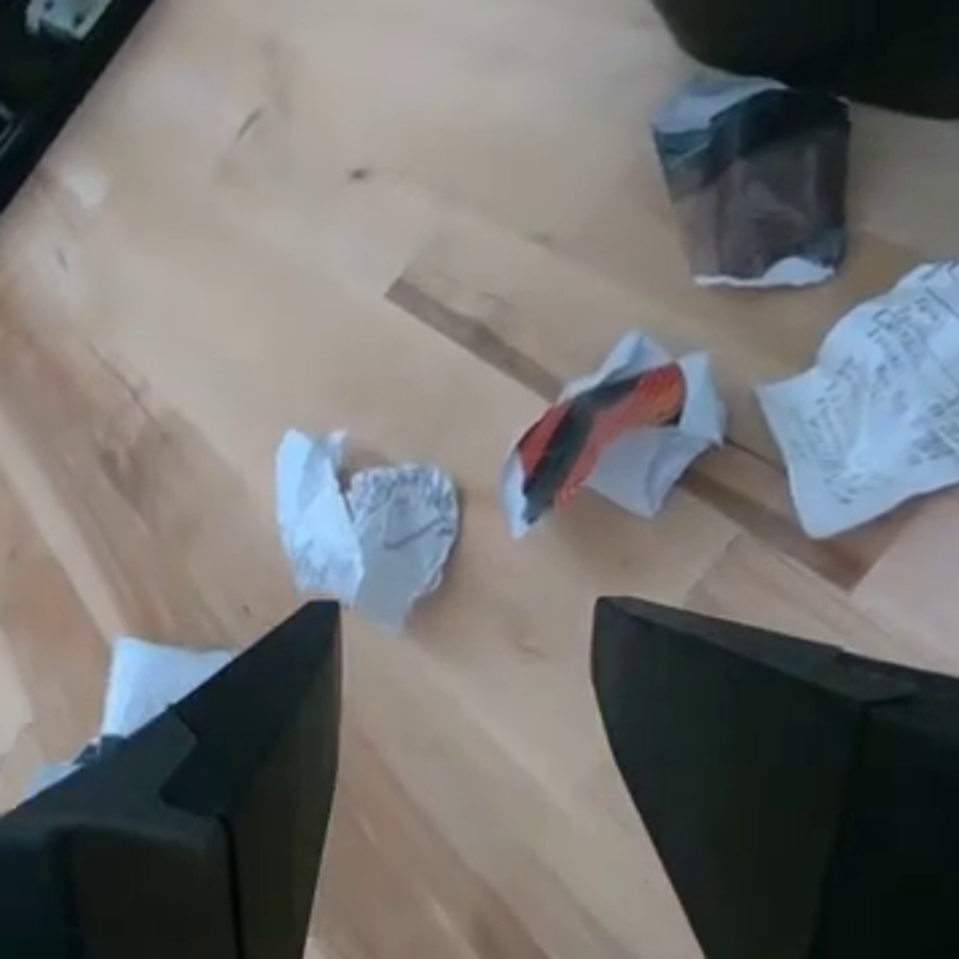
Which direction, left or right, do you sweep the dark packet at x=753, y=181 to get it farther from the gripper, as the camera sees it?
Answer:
right
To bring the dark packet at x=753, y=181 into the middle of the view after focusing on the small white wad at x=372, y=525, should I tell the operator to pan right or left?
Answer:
right
